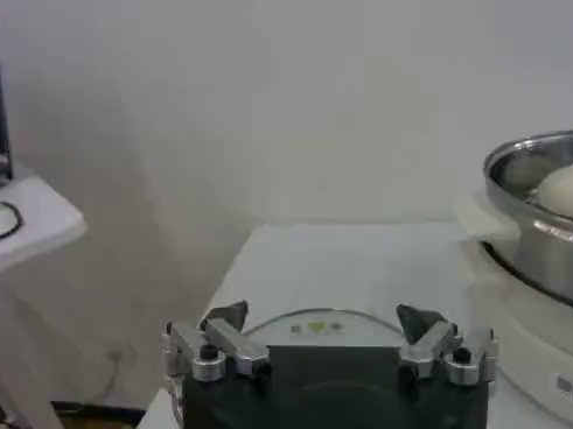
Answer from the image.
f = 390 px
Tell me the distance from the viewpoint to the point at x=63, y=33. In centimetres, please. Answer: 75.8
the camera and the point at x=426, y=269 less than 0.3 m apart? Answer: no
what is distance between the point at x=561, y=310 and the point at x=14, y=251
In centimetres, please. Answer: 52.7
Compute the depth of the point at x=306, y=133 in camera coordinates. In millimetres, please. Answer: 737
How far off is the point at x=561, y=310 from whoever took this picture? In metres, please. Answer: 0.313
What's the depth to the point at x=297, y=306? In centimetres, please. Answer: 58.9
